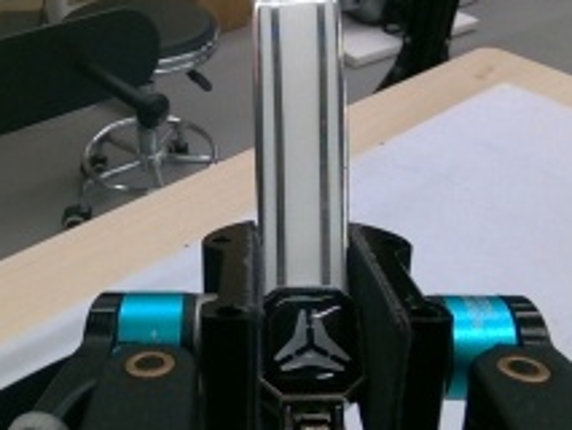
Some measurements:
Input: depth from camera for point (60, 68)
Output: Roughly 6.2 inches from the viewpoint.
Input: Tell me how much more distant point (119, 124) is than the bar at (294, 127).
Output: That's about 54.2 inches.
Input: Less than 7.1 inches between the lens and point (302, 55)? Answer yes or no.
Output: Yes.
